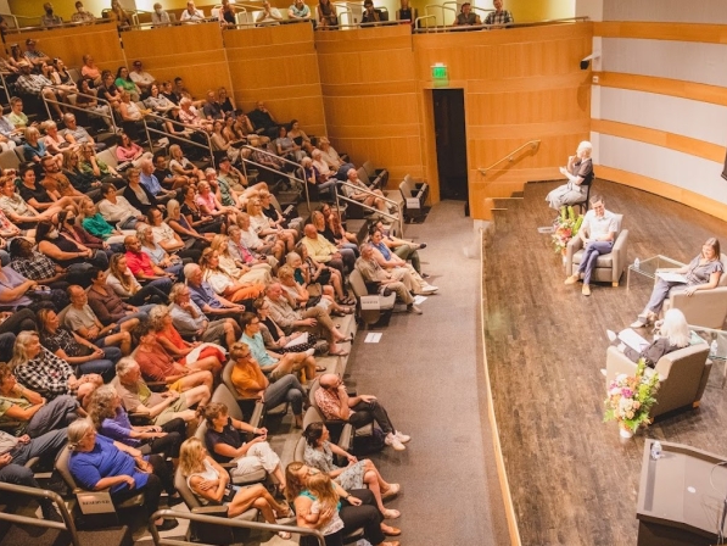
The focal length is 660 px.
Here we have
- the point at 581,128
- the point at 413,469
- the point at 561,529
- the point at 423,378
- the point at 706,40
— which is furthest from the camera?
the point at 581,128

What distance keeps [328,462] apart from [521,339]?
81.2 inches

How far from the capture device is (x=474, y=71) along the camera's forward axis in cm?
956

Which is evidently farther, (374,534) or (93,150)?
(93,150)

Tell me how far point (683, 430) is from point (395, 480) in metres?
2.02

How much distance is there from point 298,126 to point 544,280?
5425mm

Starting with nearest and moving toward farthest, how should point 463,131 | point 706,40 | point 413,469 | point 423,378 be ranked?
point 413,469
point 423,378
point 706,40
point 463,131

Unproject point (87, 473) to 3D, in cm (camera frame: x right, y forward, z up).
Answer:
(-156, 378, -113)

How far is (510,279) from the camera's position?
668 cm

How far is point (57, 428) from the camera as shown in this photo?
4.16 metres

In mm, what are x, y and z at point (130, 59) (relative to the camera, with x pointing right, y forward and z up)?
(-3609, 10394, 3320)

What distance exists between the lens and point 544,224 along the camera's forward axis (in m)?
8.04

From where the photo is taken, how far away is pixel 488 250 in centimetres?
760

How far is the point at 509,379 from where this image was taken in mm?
5070

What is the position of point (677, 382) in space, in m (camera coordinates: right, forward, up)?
(2.03, 4.23, -0.70)

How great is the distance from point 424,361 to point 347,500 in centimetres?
227

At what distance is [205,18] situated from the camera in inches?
408

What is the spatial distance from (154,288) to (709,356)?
440 cm

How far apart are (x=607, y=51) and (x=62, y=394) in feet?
25.5

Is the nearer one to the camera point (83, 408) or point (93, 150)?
point (83, 408)

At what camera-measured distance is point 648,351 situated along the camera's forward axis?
4.32m

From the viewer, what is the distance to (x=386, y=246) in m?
7.78

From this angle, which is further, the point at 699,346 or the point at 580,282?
the point at 580,282
